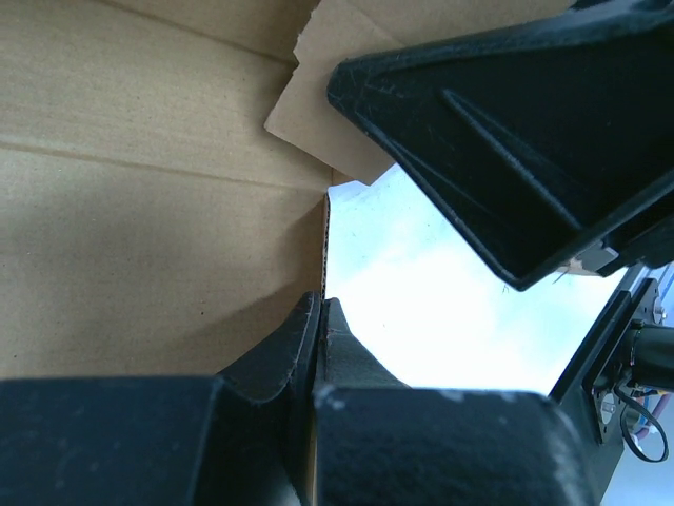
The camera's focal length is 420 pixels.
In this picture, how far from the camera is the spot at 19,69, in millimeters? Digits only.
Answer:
117
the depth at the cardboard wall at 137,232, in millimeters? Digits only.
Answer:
137
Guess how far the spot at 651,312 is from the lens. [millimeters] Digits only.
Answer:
448
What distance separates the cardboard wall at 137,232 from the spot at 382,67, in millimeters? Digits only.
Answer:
93
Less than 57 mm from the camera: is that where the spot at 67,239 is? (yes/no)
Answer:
No
